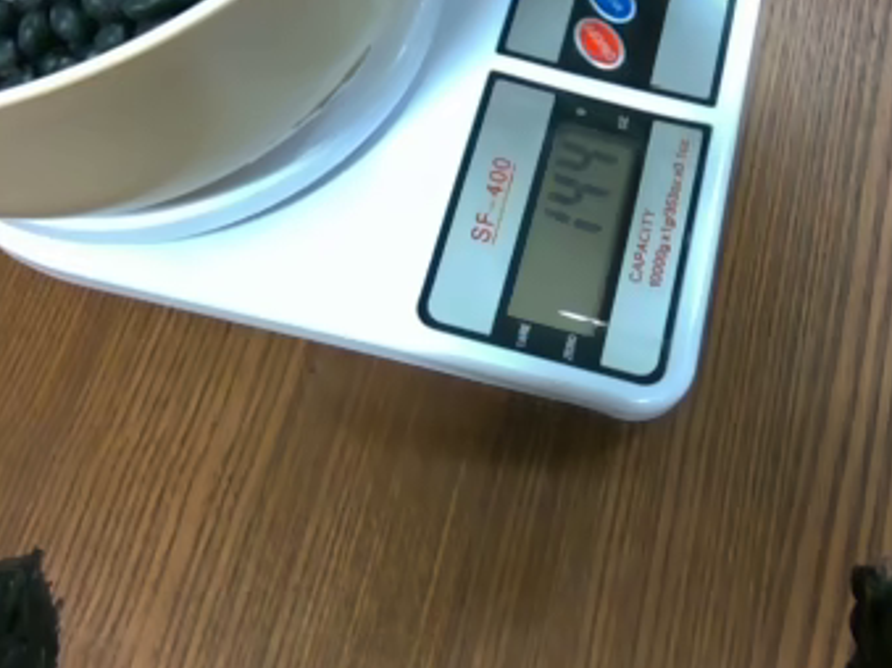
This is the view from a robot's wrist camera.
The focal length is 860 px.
**Question:** from the fingertips, is the small white square kitchen scale seen at x=467, y=232 under 7cm away
Return a boolean.
**Answer:** false

**Question:** What's the range from the camera to the display seen at x=567, y=256? Round it.
**Answer:** 20cm

**Question:** What direction, left or right, puts the gripper in line with the display seen at x=567, y=256?
**Answer:** right

